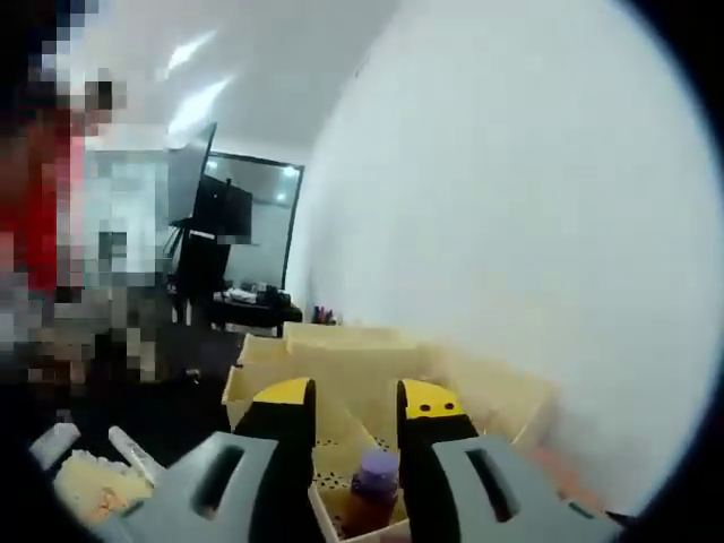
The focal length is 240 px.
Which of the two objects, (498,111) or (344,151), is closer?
(498,111)

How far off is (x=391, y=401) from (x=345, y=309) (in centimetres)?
52.9

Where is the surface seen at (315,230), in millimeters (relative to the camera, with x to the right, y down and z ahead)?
(-277, -258, 1481)

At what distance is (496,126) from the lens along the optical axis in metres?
0.286

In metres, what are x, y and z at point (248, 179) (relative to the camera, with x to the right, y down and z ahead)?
(-1.336, -1.108, 2.528)

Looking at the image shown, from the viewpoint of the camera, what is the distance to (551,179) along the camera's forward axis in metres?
0.206

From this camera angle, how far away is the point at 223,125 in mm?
1888

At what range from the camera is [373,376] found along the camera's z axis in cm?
30.8

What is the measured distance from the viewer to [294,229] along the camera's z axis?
255.3 cm

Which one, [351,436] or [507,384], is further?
[351,436]

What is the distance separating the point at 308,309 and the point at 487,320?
1198 mm

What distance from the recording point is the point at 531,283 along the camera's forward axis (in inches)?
9.20

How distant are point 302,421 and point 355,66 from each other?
1966 millimetres

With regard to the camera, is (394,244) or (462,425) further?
(394,244)

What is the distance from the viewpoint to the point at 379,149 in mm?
719

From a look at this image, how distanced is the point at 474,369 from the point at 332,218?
999 millimetres

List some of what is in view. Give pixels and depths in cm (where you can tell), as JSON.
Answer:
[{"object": "dark glass partition", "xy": [243, 215]}, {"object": "background desk", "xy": [255, 311], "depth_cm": 137.3}]

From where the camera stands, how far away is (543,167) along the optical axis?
216 millimetres
